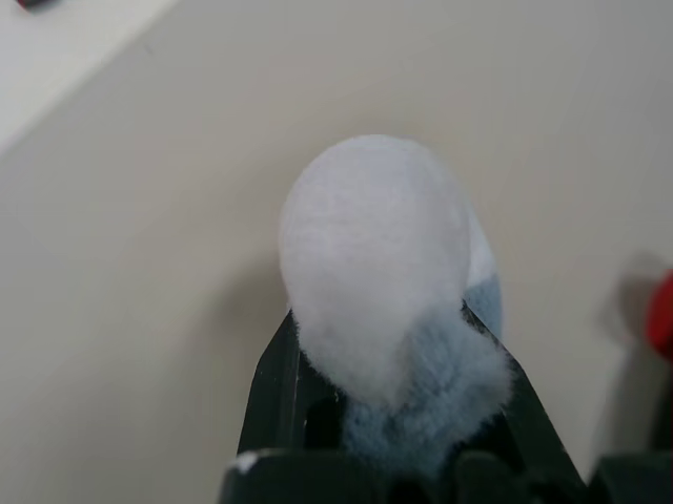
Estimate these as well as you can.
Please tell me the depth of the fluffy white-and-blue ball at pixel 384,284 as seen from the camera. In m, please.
Depth: 0.063 m.
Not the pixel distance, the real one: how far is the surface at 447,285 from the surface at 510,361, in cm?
About 1.6 cm apart.
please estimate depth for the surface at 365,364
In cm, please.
Looks like 6.1 cm.
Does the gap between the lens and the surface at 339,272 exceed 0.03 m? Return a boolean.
True
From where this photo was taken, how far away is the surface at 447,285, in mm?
Its depth is about 64 mm.
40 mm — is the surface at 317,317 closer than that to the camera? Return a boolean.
False
